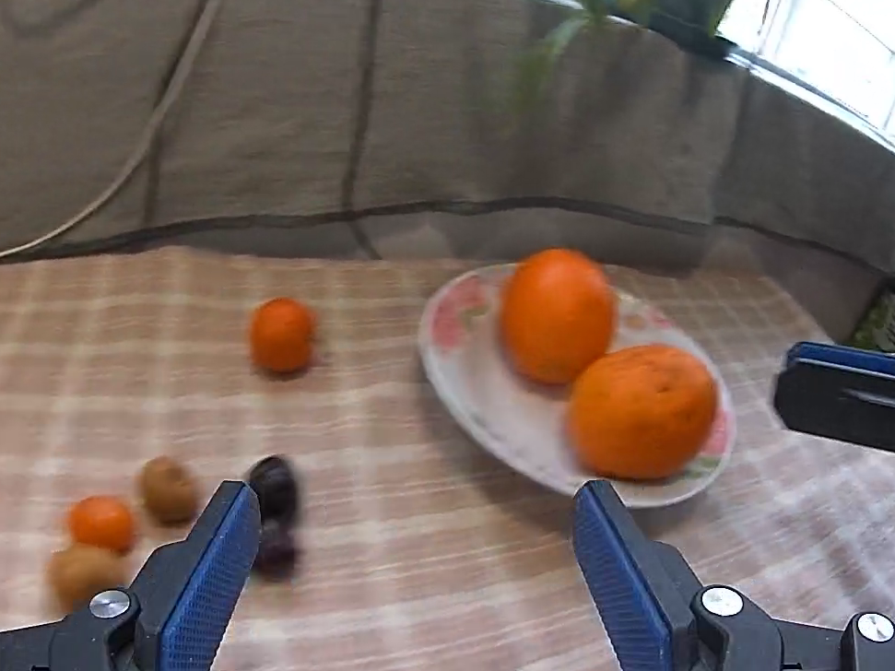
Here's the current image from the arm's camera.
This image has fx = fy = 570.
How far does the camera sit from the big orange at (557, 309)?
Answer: 11.1 inches
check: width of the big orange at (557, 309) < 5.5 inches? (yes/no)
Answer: yes
